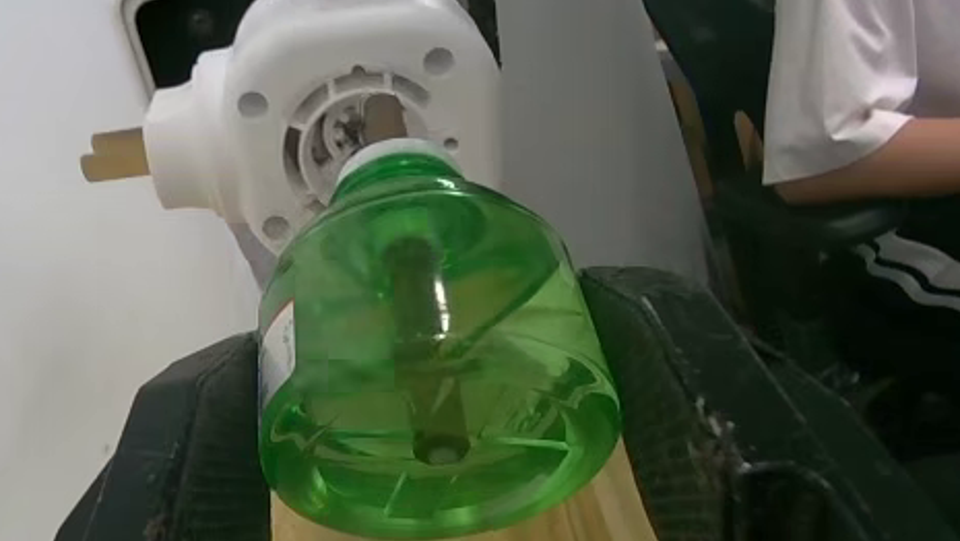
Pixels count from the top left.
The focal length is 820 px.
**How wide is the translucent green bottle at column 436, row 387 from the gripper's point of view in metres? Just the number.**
0.039

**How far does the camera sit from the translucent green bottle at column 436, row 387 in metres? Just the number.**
0.090

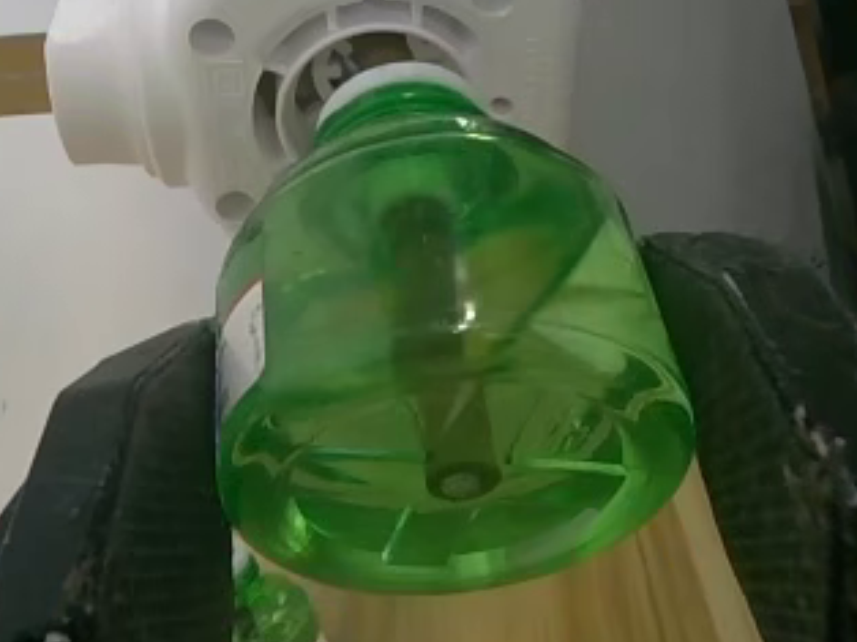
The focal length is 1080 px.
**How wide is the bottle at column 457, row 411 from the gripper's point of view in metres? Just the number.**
0.040

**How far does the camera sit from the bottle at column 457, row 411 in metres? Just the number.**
0.091

